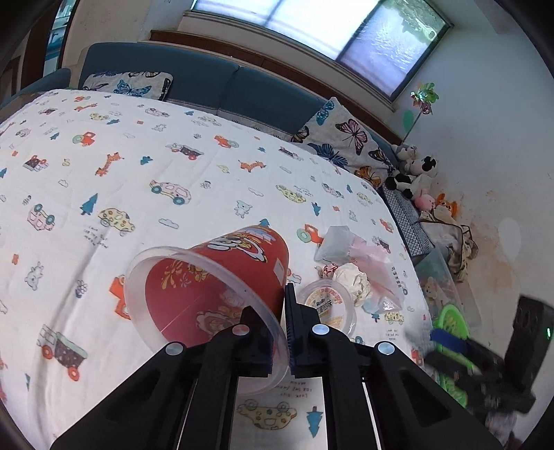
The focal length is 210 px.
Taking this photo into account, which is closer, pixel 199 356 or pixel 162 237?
pixel 199 356

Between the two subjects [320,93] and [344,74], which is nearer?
[320,93]

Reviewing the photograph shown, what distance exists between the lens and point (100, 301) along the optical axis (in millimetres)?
120

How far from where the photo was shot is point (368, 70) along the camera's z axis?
1.350 metres

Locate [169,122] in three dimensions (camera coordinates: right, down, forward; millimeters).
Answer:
(-186, -199, 300)

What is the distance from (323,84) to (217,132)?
118.8cm

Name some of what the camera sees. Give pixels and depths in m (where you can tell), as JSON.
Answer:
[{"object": "bedspread", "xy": [139, 173], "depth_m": 0.210}, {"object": "red snack cup", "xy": [222, 277]}]

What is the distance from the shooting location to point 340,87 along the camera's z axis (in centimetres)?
143.7

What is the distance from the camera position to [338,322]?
5.69 inches

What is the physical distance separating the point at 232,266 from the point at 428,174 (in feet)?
4.577

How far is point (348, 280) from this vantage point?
0.190 metres

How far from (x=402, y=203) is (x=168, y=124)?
1.228 metres

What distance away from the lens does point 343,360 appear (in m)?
0.060

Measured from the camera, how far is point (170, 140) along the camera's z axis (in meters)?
0.271

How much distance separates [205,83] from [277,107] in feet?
1.340

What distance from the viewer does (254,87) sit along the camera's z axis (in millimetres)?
894

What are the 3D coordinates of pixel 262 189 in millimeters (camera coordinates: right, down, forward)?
(-19, -65, 295)

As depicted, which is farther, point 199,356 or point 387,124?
point 387,124
